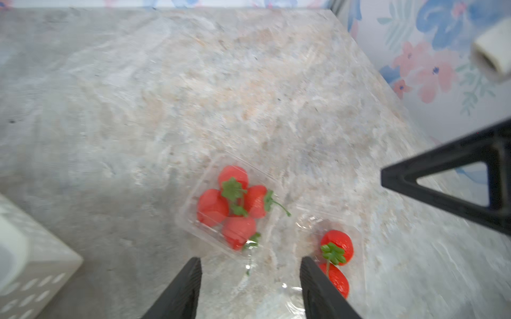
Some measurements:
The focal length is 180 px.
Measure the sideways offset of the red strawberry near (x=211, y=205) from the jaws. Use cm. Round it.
5cm to the left
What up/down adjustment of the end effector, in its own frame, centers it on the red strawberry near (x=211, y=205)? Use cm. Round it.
5cm down
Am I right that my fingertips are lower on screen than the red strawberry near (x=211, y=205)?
yes
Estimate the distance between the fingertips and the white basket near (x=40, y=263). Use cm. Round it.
17cm
